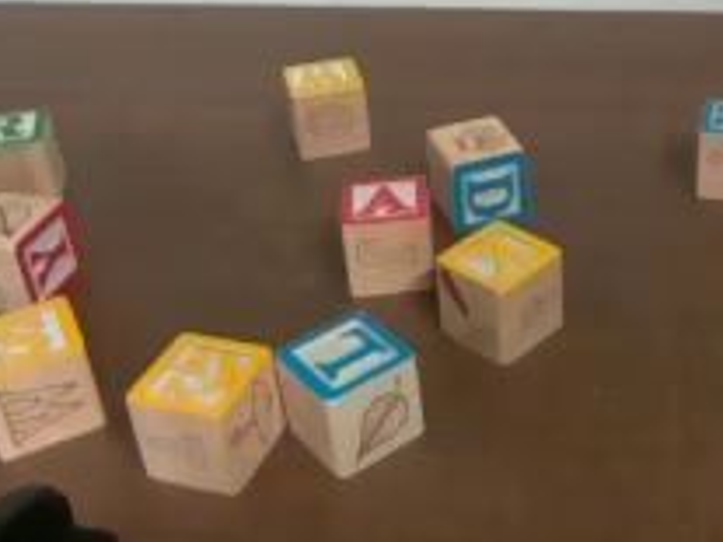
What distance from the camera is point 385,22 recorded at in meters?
0.623

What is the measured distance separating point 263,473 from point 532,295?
0.320 feet

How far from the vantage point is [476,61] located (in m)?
0.575

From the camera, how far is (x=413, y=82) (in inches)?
21.98

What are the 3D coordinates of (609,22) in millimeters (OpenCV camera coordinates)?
(134, -134, 599)

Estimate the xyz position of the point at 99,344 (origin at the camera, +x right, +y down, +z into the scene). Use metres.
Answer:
(-0.084, 0.023, 0.418)

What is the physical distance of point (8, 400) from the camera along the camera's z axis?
0.363 m

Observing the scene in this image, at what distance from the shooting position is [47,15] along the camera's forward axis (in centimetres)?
66.8

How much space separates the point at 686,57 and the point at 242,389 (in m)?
0.321

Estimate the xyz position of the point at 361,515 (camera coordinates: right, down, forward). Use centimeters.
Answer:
(0.2, 6.8, 33.5)

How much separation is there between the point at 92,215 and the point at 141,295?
0.214ft

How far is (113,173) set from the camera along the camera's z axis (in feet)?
1.687

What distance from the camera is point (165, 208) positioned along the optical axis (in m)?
0.485

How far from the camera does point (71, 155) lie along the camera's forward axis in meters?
0.530

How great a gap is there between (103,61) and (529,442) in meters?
0.355

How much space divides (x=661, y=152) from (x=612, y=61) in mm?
98

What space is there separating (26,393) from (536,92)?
275mm

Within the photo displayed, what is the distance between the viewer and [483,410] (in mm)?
364
